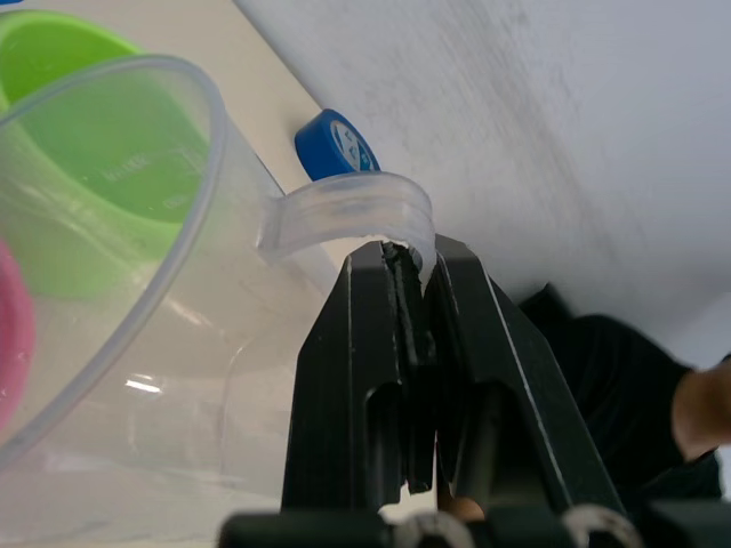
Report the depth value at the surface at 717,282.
82.3 cm.
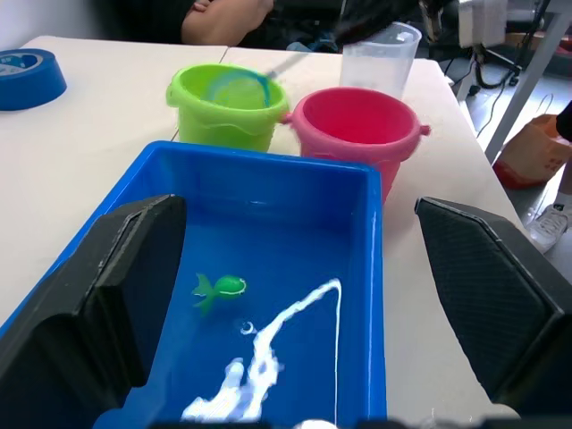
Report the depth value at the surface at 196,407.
21.6 cm.
